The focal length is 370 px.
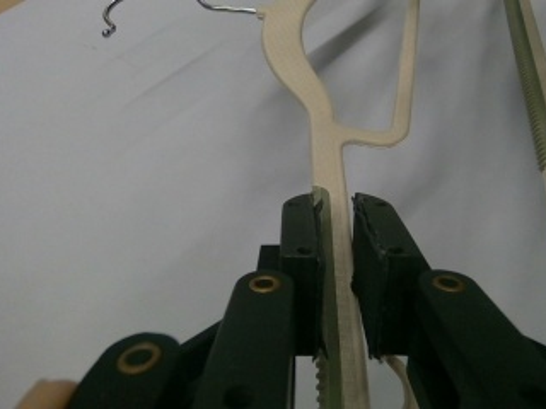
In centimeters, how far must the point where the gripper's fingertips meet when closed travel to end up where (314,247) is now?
3.4

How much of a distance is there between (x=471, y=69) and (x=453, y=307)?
190 mm

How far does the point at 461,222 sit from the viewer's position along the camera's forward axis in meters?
0.163

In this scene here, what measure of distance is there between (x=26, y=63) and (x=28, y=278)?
16.7 centimetres

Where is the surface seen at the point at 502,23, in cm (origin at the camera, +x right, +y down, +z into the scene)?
(14.0, -11.1, 21.6)

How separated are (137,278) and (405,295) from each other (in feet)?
0.456

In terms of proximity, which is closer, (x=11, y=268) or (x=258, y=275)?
(x=258, y=275)

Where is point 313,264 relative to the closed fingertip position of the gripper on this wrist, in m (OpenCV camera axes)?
(-0.008, 0.005, -0.036)

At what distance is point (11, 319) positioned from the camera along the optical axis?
0.587 ft

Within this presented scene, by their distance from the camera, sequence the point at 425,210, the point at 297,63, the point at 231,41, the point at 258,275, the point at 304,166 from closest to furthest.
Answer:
the point at 258,275 < the point at 297,63 < the point at 425,210 < the point at 304,166 < the point at 231,41

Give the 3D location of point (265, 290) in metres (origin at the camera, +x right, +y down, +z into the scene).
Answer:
(-0.001, 0.016, 0.070)

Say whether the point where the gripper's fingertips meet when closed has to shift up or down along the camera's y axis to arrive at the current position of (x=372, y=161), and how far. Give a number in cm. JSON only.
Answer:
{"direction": "up", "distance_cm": 3.0}

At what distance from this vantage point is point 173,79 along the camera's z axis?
0.239m

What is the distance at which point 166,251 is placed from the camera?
18.2cm

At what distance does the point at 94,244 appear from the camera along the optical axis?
191 millimetres

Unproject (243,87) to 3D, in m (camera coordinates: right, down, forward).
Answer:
(-0.018, -0.071, 0.226)

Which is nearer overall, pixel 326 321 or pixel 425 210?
pixel 326 321

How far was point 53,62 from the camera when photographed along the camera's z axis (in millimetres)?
266

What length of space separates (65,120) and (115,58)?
56 mm

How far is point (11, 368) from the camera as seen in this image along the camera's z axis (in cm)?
16.8

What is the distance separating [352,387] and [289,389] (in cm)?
3.4

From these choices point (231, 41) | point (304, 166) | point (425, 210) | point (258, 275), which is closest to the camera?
point (258, 275)

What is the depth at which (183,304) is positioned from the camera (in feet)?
0.553

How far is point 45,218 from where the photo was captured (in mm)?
203

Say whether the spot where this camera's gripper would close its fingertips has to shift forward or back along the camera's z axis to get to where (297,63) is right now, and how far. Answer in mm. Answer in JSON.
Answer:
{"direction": "forward", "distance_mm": 33}

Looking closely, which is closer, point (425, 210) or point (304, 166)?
point (425, 210)

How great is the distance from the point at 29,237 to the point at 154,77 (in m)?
0.119
